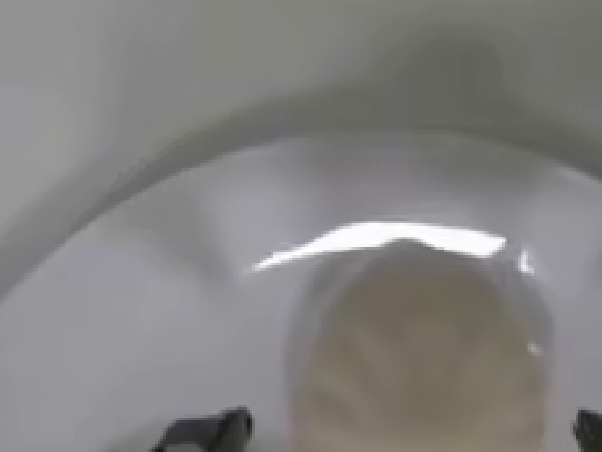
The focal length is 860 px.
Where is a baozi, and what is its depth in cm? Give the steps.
Pixel: (416, 377)
Edges: (293, 377), (545, 377)
Size in pixels = 545 - 293 = 252 px
Real size ~ 8.2 cm
Depth = focal length * real size / size in pixels = 860 * 8.2 / 252 = 28.0 cm
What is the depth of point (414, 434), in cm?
27.7
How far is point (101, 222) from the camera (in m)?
0.255
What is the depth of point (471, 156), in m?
0.270
